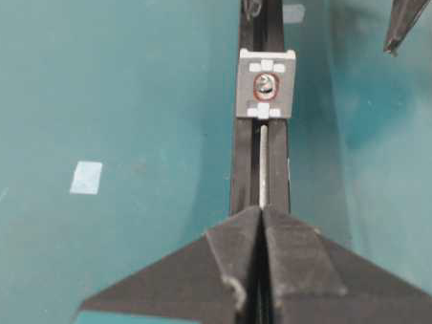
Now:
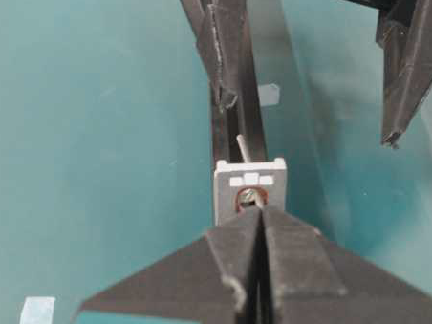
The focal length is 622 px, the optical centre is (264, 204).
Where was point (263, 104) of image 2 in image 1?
[288, 21]
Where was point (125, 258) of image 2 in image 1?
[160, 137]
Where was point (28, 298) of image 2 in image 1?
[79, 162]
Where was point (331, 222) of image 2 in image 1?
[336, 121]
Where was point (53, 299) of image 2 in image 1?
[100, 164]
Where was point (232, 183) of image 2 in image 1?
[252, 69]
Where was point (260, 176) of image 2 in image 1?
[274, 63]
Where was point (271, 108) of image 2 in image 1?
[296, 25]
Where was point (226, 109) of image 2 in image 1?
[252, 17]
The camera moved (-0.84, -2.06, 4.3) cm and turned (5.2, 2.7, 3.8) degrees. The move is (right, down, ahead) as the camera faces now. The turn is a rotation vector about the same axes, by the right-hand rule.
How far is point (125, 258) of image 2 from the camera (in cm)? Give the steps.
Same point in image 1: (160, 137)
Lens distortion: small
With the camera's turn undone = (160, 137) rotated by (-5.2, -2.7, -3.8) degrees = (128, 201)
Shift in y = 201 - 258 = -57 px
Pixels from centre = 201 - 204 = -3 px
Depth = (focal length * move down - pixels from centre * move ahead) / shift = (622 * (-2.06) - (-3) * 4.3) / (-57) = (-1281.32 - (-12.9)) / (-57) = -1268.42 / (-57) = 22.3 cm
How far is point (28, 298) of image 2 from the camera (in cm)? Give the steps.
Same point in image 1: (79, 162)
Lens distortion: small
With the camera's turn undone = (79, 162) rotated by (-5.2, -2.7, -3.8) degrees = (46, 232)
Shift in y = 232 - 298 = -66 px
Pixels from centre = 232 - 204 = 28 px
Depth = (focal length * move down - pixels from centre * move ahead) / shift = (622 * (-2.06) - 28 * 4.3) / (-66) = (-1281.32 - 120.4) / (-66) = -1401.72 / (-66) = 21.2 cm
